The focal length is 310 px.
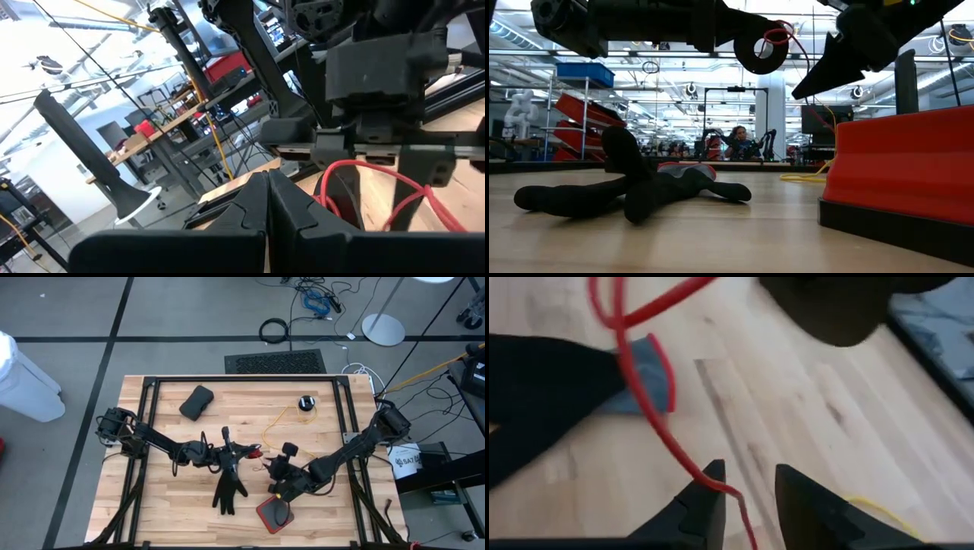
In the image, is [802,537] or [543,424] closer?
[802,537]

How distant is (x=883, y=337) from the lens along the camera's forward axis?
1.559ft

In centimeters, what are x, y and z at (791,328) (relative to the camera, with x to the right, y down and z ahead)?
(7.8, -10.9, 39.6)

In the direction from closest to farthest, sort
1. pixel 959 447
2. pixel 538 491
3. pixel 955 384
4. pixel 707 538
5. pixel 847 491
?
pixel 707 538, pixel 538 491, pixel 847 491, pixel 959 447, pixel 955 384

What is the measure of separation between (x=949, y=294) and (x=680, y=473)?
415.6 cm

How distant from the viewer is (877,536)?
59 mm

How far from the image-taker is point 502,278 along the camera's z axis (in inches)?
10.75

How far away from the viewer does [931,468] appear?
332 millimetres

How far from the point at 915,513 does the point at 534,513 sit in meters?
0.312

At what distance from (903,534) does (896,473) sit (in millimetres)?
280

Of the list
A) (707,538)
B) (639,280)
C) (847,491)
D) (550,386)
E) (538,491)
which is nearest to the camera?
(707,538)

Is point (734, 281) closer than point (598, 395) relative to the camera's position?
No

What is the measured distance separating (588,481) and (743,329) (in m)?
0.240

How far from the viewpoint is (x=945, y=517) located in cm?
29.5

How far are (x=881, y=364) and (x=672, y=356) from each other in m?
0.295

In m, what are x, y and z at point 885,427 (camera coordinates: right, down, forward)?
(0.173, 0.017, 0.344)

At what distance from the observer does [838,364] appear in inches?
15.17

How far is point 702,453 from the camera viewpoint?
0.240m

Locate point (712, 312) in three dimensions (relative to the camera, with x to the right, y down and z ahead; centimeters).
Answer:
(-2.3, -11.7, 35.5)

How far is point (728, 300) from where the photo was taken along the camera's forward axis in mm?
380

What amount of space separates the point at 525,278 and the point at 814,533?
339 mm

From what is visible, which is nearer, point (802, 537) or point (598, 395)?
point (802, 537)

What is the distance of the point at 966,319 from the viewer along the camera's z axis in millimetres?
3127
